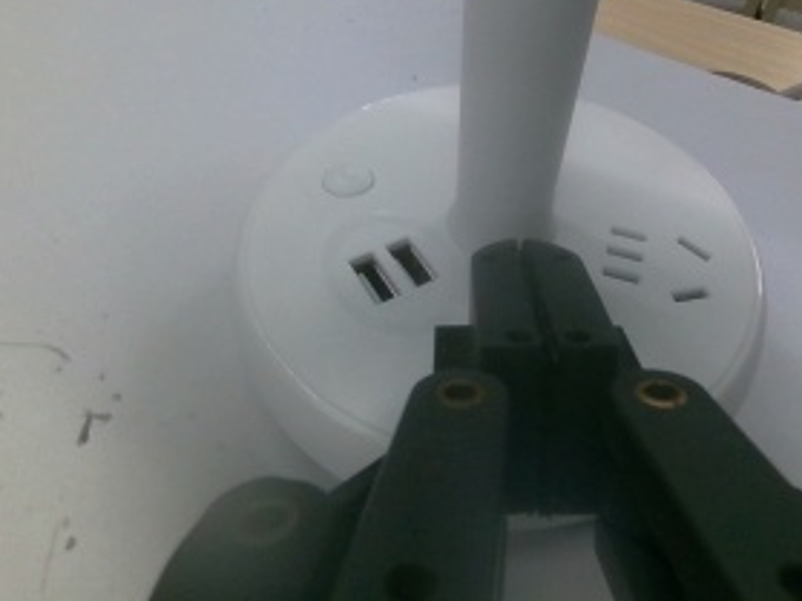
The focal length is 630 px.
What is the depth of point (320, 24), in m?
0.256
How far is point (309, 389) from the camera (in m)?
0.110
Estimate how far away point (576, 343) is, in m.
0.076
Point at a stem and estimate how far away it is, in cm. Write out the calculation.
Pixel: (533, 53)
Endpoints: (462, 76), (579, 82)
Size in the image = √((579 - 462)² + (82 - 76)²) = 117 px
Actual size ≈ 2.0 cm
Depth = focal length · actual size / size in the image = 630 · 2.0 / 117 = 10.8 cm
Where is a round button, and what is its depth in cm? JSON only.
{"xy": [346, 179], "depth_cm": 14.7}
